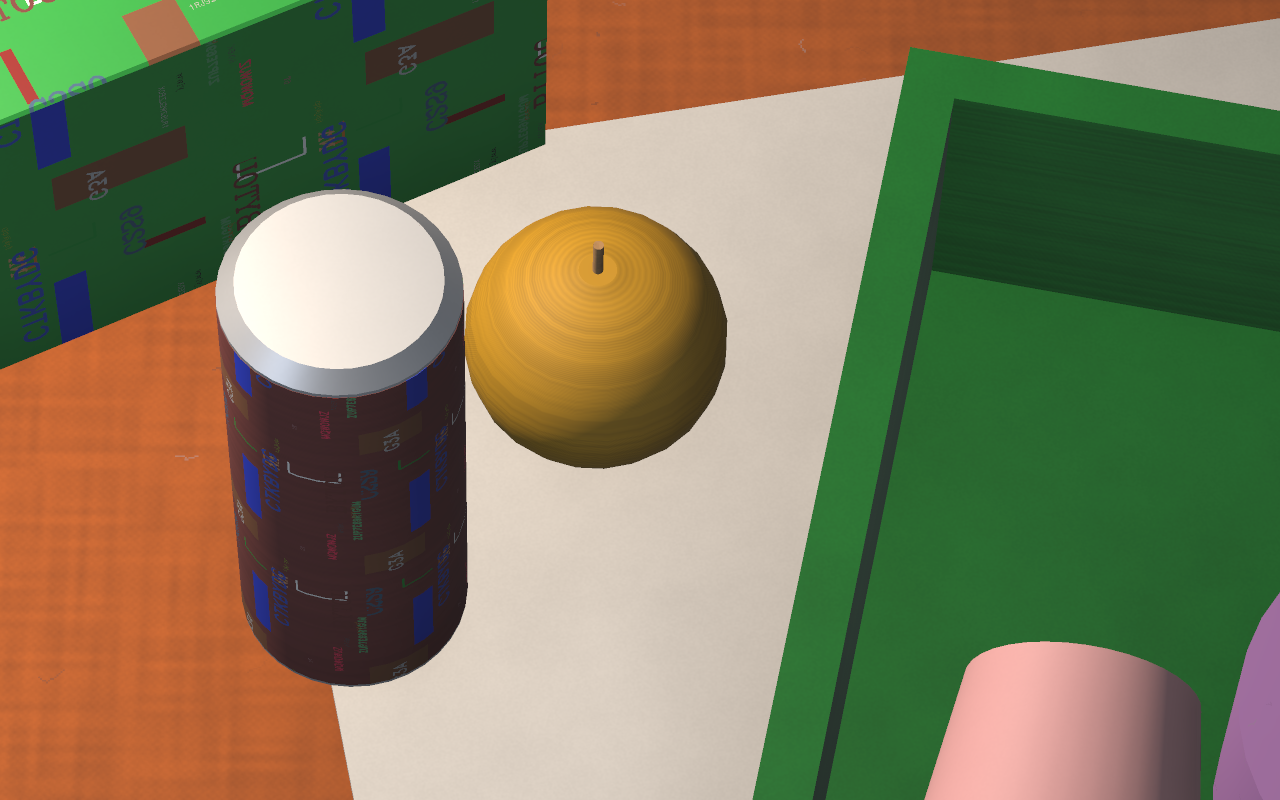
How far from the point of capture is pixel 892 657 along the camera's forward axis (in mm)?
1151

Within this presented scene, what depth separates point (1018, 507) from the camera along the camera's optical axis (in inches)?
46.20

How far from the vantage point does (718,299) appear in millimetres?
1158

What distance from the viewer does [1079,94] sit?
115.0 centimetres

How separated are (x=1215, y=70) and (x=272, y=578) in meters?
0.29

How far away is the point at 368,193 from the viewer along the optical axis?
1.06 meters

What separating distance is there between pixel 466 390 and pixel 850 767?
138 mm

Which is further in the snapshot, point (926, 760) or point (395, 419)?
point (926, 760)

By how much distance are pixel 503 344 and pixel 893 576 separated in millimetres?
108

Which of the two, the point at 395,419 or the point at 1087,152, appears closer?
the point at 395,419

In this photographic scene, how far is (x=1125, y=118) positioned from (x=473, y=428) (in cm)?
17.4

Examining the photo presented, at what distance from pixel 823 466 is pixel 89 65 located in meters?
0.19

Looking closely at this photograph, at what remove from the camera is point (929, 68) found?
1153 millimetres

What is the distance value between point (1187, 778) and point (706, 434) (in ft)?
0.57

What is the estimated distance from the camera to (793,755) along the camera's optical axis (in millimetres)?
1054

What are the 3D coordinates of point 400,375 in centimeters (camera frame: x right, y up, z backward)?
(-5.1, 0.5, -103.8)

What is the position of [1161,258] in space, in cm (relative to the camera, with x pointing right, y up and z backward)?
(12.6, 3.4, -118.6)

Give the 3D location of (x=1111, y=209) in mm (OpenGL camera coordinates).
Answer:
(113, 45, -1173)

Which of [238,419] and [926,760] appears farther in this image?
[926,760]

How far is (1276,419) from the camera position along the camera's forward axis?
46.79 inches

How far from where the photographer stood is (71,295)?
118.0 centimetres
